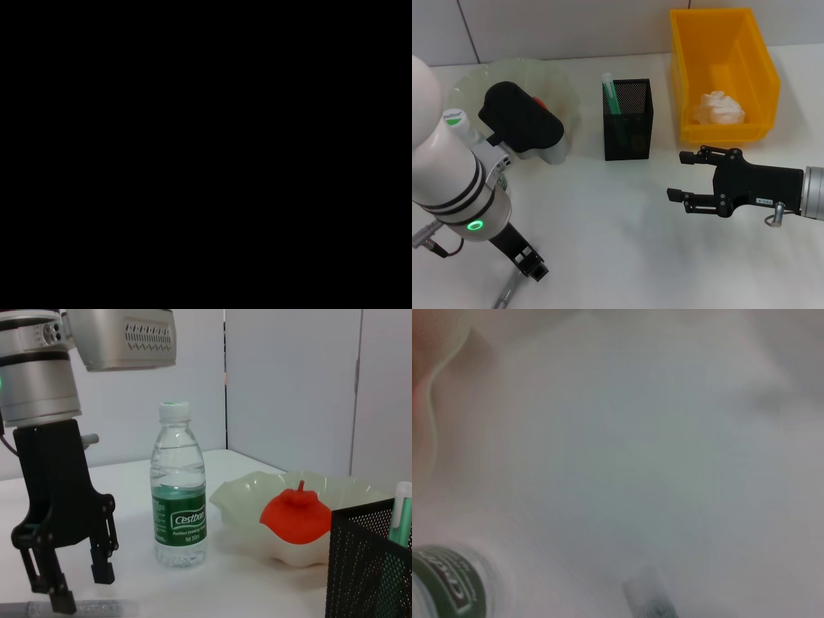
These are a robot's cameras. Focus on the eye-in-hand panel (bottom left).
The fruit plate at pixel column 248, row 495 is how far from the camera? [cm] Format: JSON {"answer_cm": 54.0}
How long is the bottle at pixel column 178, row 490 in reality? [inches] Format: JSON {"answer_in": 7.0}
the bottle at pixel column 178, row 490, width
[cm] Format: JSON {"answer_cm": 5.7}
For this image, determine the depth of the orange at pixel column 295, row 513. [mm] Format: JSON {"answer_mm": 430}
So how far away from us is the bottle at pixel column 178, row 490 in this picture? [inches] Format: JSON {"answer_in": 15.8}
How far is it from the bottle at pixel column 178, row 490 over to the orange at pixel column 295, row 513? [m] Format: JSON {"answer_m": 0.133}
